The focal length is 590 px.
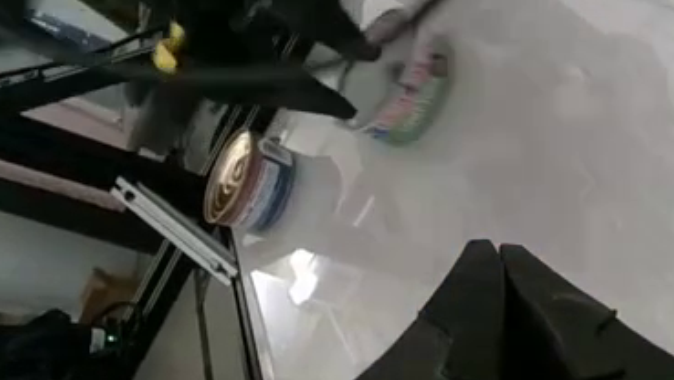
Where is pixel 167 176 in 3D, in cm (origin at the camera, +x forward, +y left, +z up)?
(63.0, 16.6, 1.5)

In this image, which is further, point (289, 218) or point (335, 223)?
point (289, 218)

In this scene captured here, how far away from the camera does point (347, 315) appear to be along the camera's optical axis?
0.378 m

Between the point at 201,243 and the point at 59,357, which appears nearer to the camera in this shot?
the point at 201,243

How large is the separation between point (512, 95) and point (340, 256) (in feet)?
0.548

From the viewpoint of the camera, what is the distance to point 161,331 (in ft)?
2.316

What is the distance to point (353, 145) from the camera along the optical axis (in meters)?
0.447

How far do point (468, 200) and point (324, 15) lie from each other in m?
0.140

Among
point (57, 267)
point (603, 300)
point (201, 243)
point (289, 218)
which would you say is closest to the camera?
point (603, 300)

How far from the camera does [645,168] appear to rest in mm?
220

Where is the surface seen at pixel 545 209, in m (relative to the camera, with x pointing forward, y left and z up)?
(0.261, -0.096, -0.009)

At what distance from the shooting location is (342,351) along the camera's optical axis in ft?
1.219

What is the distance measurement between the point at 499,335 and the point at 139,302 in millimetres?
722

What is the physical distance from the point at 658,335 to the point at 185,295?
0.555 meters

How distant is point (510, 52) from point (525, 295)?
0.267 metres

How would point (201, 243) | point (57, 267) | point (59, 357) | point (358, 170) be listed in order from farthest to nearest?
point (57, 267)
point (59, 357)
point (201, 243)
point (358, 170)

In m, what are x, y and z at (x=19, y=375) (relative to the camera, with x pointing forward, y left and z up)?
(0.694, 0.328, -0.194)

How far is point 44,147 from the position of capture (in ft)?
1.914

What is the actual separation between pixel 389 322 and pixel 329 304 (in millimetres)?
73

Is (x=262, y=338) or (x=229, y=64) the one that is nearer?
(x=229, y=64)

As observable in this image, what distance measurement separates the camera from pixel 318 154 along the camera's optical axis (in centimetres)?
49.7

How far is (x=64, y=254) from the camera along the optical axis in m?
2.889

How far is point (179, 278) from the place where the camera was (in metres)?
0.690
